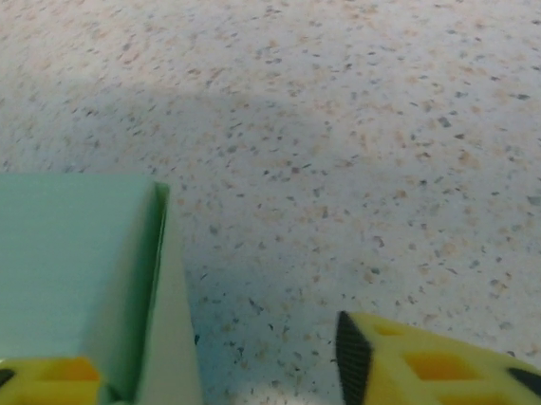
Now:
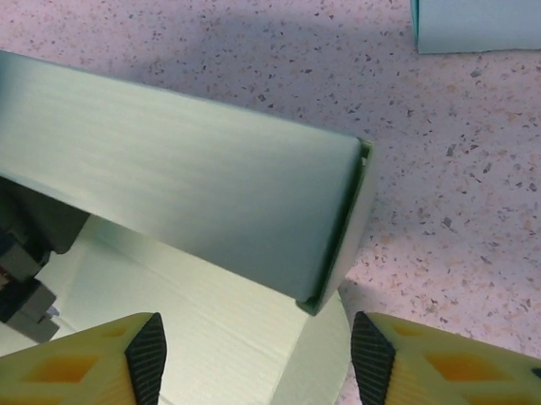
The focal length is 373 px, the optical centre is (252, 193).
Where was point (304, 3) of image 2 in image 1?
[515, 5]
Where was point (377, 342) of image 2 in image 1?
on the gripper
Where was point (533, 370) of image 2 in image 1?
on the gripper
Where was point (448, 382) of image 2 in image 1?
on the gripper
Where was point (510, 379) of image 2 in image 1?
on the gripper
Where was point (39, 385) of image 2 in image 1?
on the gripper
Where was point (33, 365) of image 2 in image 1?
on the gripper
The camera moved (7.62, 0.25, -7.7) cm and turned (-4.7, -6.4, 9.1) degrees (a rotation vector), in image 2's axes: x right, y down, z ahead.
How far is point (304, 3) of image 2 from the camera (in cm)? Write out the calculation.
In image 1: (515, 5)
Lens distortion: small
Without the rotation = (515, 5) rotated by (4.7, 6.4, -9.1) degrees = (558, -104)
Shift in x = 558 - 304 = 254 px
Pixels from centre = 558 - 252 = 306 px
Depth = (focal length * move right - pixels from centre * move ahead) / shift = (373 * 7.62 - 306 * (-7.7)) / 254 = (2842.26 - (-2356.2)) / 254 = 5198.46 / 254 = 20.5 cm
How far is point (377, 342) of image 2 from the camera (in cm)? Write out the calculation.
In image 1: it moves with the camera, so can't triangulate
Estimated depth: about 7.6 cm
